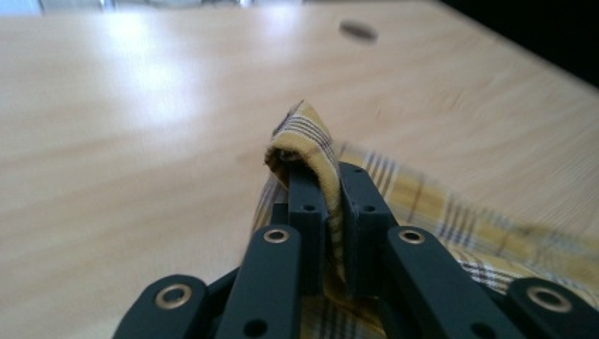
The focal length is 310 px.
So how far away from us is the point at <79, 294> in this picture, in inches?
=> Approximately 5.0 in
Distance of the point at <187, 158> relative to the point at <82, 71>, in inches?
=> Approximately 4.6 in
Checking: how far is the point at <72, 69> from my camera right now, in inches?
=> Approximately 8.7 in
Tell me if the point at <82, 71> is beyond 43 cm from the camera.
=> No
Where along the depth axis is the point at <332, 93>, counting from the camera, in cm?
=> Approximately 27.5 cm
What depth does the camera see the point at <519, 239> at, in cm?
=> Approximately 19.8 cm
